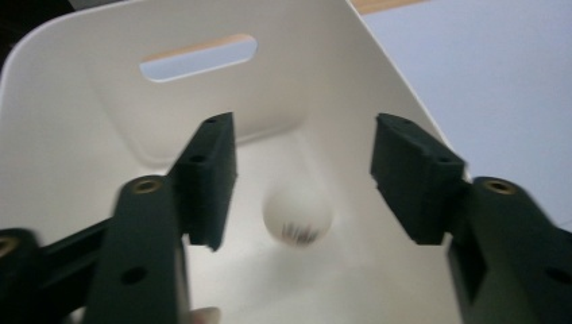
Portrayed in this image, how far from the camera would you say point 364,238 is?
0.248 m

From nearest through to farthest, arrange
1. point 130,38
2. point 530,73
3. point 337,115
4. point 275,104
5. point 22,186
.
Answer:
point 22,186 < point 130,38 < point 337,115 < point 275,104 < point 530,73

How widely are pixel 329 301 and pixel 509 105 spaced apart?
10.99 inches

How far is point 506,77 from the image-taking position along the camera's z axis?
1.077 feet

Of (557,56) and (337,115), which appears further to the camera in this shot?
(557,56)

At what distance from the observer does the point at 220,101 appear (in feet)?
0.809

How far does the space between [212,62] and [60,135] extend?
19.6 centimetres

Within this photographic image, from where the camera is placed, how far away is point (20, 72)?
15.0cm

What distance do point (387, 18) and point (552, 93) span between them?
20.3cm

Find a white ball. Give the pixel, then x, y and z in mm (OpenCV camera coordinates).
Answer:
[298, 216], at (11, 48, 256)

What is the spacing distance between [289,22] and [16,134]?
0.552ft

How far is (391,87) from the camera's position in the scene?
0.147m

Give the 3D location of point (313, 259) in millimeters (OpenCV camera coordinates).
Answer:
(23, 81, 242)

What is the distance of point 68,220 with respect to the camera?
0.174 metres

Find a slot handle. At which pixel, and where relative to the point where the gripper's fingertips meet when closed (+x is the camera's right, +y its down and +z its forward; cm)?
(198, 58), offset (-10.6, -11.5, 23.1)

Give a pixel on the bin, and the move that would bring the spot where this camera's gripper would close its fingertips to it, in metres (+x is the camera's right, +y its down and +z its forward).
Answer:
(87, 122), offset (-0.138, -0.022, 0.088)

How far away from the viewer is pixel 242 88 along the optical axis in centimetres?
24.2

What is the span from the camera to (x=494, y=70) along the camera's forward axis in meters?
0.333

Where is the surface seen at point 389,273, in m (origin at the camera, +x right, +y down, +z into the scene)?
(0.080, 0.086, 0.226)

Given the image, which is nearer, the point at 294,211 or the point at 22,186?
the point at 22,186
